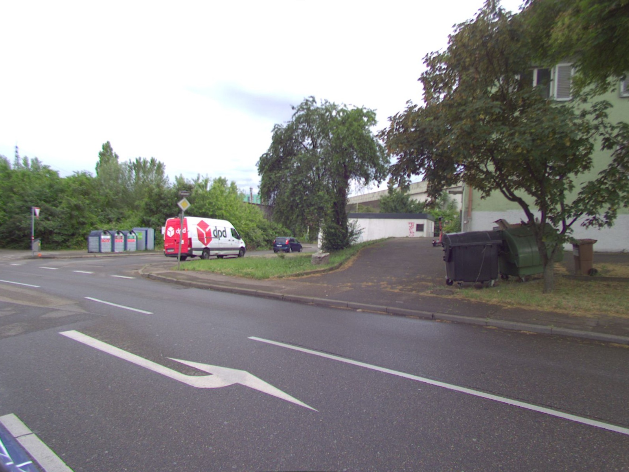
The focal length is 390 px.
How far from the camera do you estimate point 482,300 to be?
9.01 meters

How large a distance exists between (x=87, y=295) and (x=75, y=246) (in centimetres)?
2896

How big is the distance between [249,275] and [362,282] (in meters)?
4.10

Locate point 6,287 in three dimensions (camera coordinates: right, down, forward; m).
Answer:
(-9.28, 1.50, 11.54)

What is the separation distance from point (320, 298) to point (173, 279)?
638 cm

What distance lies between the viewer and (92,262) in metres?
23.2

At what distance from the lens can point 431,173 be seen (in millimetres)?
10101

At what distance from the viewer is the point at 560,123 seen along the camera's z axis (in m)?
6.63

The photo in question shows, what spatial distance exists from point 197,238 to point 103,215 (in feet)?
63.7

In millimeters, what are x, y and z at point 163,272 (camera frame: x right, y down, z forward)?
(-6496, 1514, 16691)

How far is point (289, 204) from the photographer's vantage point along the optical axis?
16411mm

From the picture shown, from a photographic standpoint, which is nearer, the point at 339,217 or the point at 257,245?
the point at 339,217

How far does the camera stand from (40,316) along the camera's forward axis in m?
7.49

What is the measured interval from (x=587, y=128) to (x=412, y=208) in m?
40.6

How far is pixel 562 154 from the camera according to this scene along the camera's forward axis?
8.54 meters

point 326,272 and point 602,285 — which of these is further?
point 326,272

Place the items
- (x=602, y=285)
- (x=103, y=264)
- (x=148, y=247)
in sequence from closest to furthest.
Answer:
(x=602, y=285), (x=103, y=264), (x=148, y=247)

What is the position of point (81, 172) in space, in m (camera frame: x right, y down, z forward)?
(-25.17, -6.64, 41.63)

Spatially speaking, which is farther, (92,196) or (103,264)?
(92,196)

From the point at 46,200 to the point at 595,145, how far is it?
43.6 metres

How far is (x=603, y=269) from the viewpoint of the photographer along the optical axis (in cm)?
1109

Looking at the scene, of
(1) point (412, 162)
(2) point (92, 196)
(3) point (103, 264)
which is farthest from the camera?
(2) point (92, 196)

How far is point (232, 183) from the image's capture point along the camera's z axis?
67.7 metres
